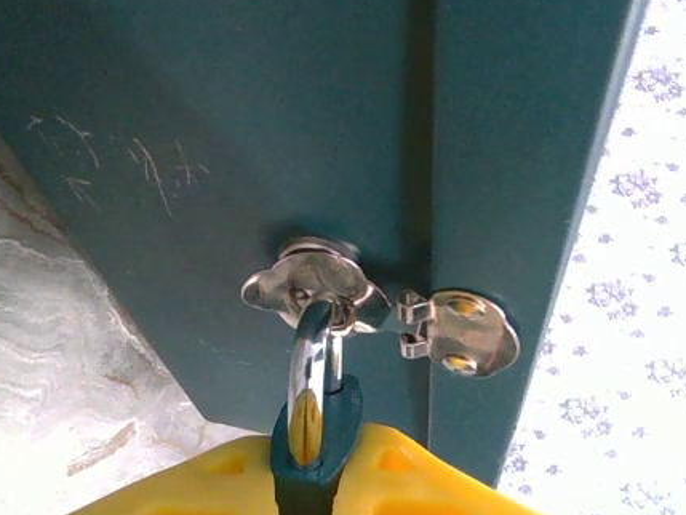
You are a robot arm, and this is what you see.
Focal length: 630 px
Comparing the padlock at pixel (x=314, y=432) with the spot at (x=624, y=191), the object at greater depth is the spot at (x=624, y=191).
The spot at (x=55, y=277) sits 11.9 centimeters from the camera.
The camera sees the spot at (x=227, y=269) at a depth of 9.7 centimeters.
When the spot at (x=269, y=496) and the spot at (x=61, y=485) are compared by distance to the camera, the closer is the spot at (x=269, y=496).
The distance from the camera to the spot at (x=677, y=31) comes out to 67.7 centimeters.
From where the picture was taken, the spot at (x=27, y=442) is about 12.3 centimeters away.
